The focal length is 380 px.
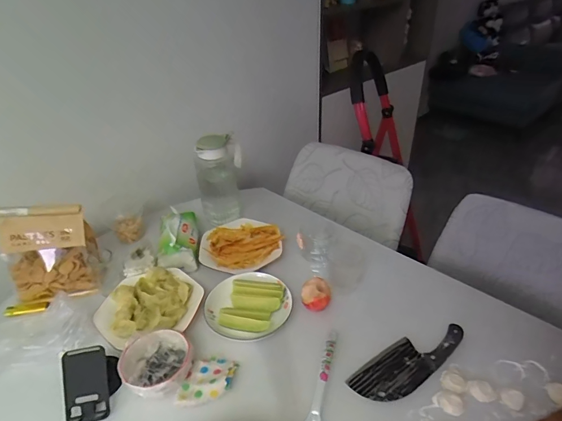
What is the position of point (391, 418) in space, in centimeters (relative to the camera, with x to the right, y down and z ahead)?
(18.5, 34.6, 61.7)

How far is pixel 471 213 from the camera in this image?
35.79 inches

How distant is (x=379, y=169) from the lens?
3.528 ft

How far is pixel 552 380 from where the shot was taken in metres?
0.654

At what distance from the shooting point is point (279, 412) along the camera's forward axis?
0.653 meters

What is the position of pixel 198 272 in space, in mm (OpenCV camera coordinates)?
(-199, 150, 929)

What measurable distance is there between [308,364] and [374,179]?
22.35 inches

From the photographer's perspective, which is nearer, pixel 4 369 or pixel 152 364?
pixel 152 364

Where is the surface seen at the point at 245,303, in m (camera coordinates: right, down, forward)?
(-0.074, 0.196, 0.800)

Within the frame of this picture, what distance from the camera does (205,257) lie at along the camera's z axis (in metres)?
0.959

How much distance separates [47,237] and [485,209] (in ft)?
3.281

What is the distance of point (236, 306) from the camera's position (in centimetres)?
80.2

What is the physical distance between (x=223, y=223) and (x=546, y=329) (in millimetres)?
824

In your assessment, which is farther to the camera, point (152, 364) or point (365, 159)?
point (365, 159)

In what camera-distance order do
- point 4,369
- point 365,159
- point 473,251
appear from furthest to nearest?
point 365,159 → point 473,251 → point 4,369

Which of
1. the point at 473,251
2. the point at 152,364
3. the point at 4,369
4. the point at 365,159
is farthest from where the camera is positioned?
the point at 365,159

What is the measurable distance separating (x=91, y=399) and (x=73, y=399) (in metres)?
0.028

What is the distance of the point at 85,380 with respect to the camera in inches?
25.86

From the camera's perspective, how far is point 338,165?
112.9 cm

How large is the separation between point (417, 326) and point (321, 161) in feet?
1.824

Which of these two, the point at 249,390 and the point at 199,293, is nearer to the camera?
the point at 249,390

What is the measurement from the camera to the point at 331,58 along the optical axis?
1976mm

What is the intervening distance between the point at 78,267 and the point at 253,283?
0.394 metres
